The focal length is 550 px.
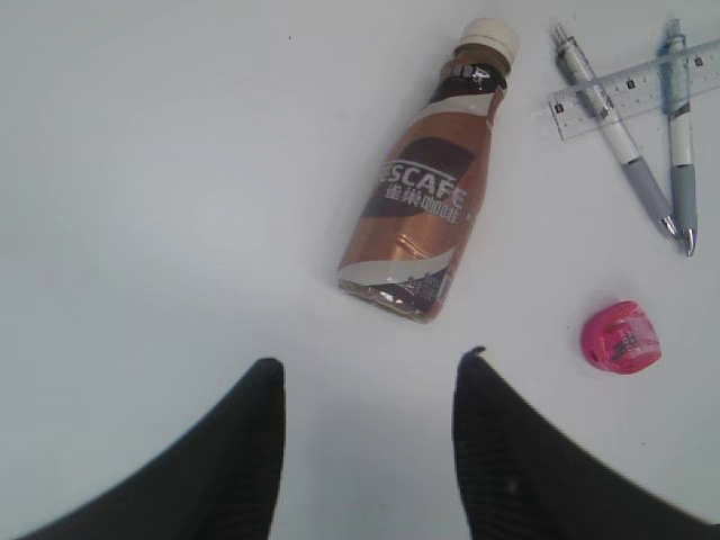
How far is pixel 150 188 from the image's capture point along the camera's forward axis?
30.4 centimetres

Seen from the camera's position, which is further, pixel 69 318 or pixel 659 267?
pixel 659 267

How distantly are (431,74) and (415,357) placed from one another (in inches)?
6.60

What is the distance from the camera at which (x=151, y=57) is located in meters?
0.310

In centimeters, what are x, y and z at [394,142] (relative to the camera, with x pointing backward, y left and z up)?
(-32.6, -2.0, 6.4)

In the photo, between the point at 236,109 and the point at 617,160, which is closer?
the point at 236,109

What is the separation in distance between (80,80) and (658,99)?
340mm

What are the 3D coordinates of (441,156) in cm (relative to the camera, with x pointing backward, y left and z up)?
(-27.3, -4.0, 4.7)

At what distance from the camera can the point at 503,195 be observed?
33.4 cm

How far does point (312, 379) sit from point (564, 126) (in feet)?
0.702

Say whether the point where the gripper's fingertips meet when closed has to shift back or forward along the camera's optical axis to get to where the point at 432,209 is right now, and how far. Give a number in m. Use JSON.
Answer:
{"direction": "forward", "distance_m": 0.146}

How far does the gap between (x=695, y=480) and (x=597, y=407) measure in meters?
0.078

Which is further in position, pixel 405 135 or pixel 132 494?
pixel 405 135

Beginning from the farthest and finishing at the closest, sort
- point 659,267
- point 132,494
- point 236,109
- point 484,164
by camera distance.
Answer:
1. point 659,267
2. point 236,109
3. point 484,164
4. point 132,494

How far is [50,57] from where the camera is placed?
0.302 meters

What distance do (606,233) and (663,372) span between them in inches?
3.60

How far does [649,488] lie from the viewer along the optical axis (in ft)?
1.097

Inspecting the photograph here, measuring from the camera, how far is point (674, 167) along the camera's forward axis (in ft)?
1.142

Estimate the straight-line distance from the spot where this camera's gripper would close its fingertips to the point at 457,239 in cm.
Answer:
16.5

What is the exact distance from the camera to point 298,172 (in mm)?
317

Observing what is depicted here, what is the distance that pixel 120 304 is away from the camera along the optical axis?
29.7 cm

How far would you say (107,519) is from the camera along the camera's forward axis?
65mm

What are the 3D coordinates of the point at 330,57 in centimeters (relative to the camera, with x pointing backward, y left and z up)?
(-32.4, 1.8, 11.3)

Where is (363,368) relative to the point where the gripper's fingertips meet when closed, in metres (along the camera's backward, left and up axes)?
(-0.193, 0.001, -0.035)

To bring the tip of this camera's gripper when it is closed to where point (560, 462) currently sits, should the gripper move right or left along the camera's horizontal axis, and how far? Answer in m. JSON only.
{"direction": "right", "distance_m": 0.026}

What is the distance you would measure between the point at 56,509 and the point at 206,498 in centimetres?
27.5

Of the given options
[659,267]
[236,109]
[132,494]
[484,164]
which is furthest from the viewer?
[659,267]
